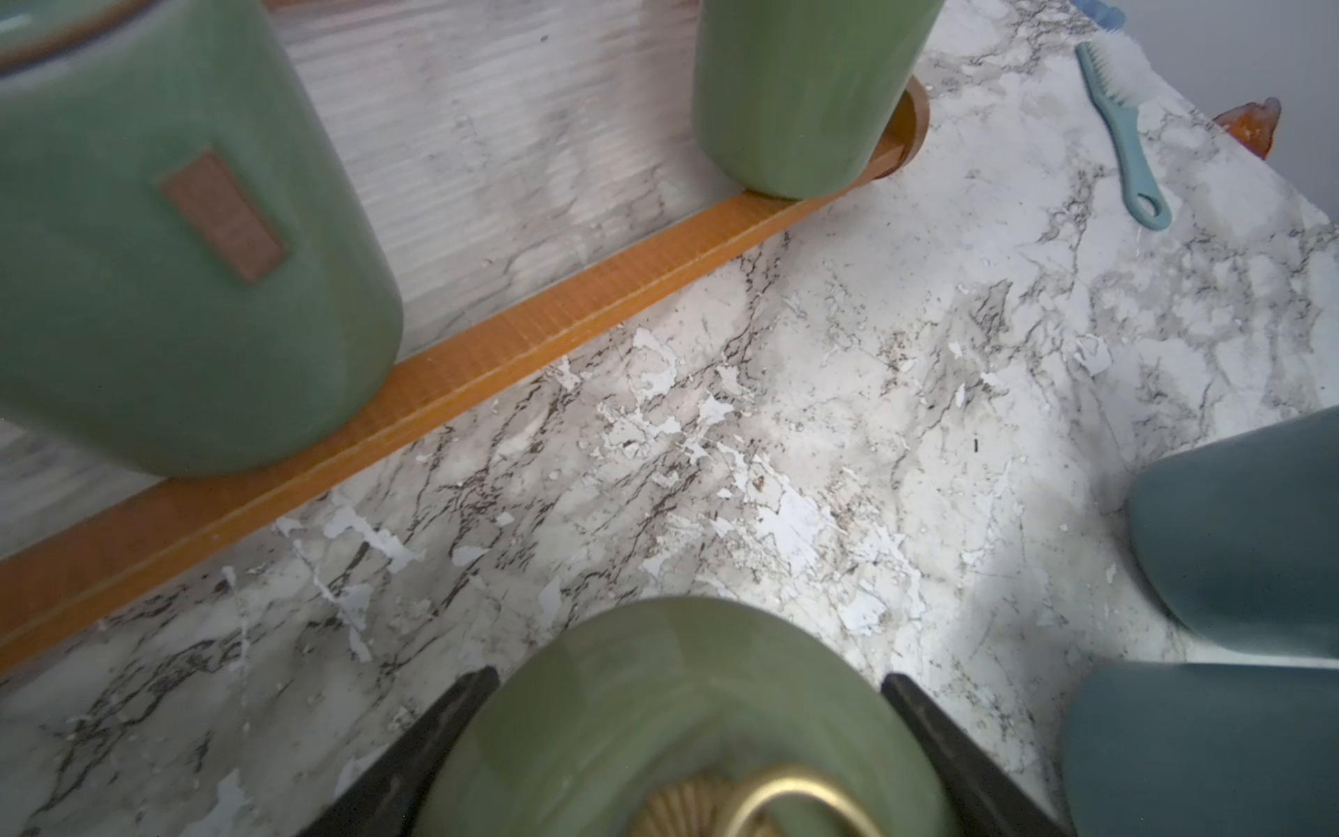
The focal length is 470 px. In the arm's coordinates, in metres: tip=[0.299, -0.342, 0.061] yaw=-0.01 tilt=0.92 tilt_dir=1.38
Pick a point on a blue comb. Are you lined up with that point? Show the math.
Blue comb: pixel (1118, 130)
Going straight down, the gripper lands at: (637, 680)
Gap right in the image: about 0.317 m
Gap up in the image: about 0.310 m
Image right, in the arm's axes = (cos(yaw), sin(yaw)) = (cos(-0.01), sin(-0.01)) = (1.000, -0.010)
Image up, in the arm's axes = (-sin(yaw), cos(yaw)) = (0.010, 1.000)
Move = gap right * image right + gap up * image up = 0.317 * (1.000, -0.010) + 0.310 * (0.010, 1.000) = (0.320, 0.307) m
Target = tip + move = (0.299, -0.342) + (0.320, 0.307) = (0.619, -0.035) m
Distance to move = sqrt(0.320^2 + 0.307^2) = 0.443 m
Lined up (within 0.02 m)? 0.443 >= 0.02, so no
